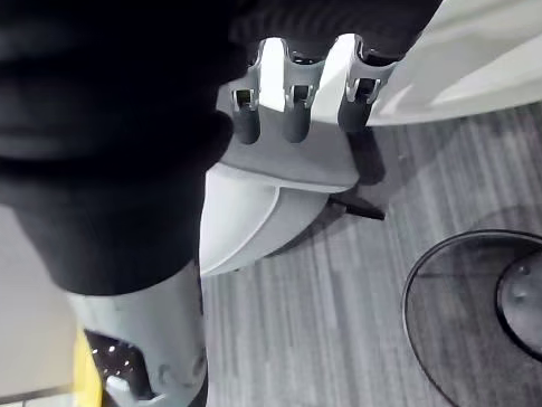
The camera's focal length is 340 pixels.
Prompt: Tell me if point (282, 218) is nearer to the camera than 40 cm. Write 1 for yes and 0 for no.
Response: 0

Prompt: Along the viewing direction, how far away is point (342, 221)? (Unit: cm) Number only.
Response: 87.0

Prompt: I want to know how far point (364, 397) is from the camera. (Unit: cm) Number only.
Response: 78.7

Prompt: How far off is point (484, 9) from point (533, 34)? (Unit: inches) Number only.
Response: 0.7

